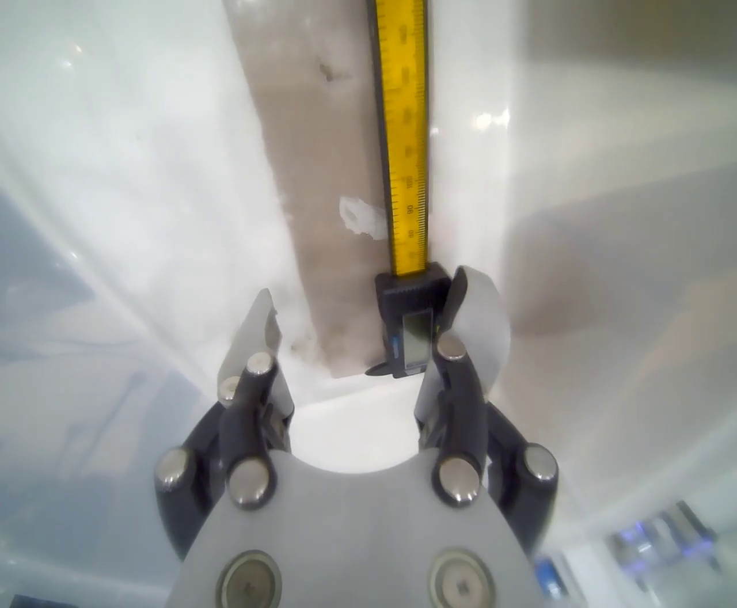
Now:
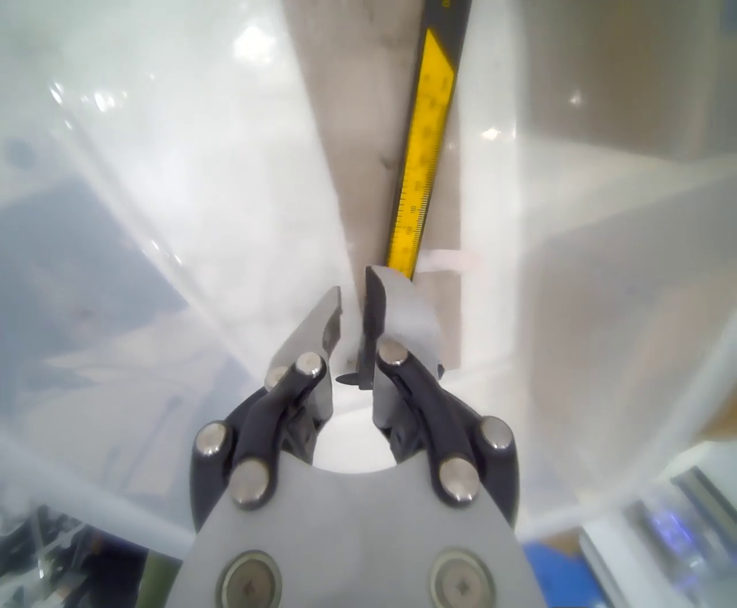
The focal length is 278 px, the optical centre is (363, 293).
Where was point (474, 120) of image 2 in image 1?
[456, 37]
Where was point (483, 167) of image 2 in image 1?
[467, 108]
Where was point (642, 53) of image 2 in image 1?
out of view
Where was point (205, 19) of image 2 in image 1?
out of view
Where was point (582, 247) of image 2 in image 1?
[577, 226]
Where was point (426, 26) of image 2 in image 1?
out of view
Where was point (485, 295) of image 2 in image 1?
hidden
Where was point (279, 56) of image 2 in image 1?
out of view
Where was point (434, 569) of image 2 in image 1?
on the gripper
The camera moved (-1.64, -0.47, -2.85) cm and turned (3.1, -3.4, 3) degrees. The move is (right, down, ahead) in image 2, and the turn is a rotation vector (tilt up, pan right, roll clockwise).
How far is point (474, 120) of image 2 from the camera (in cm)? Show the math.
Same point in image 1: (456, 37)
Lens distortion: too large to triangulate
Depth ≈ 11.4 cm
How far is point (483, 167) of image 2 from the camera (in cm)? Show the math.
Same point in image 1: (467, 108)
Lens distortion: small
Corrected for the turn = (467, 108) rotated by (-3.1, 3.4, -3) degrees = (473, 120)
Shift in y = 120 − 167 = -47 px
Pixels from centre = 120 − 293 = -173 px
Depth = (focal length × move down − pixels from centre × move ahead) ÷ shift = (278 × (-0.47) − (-173) × (-2.85)) ÷ (-47) = (-130.66 − 493.05) ÷ (-47) = -623.71 ÷ (-47) = 13.3 cm
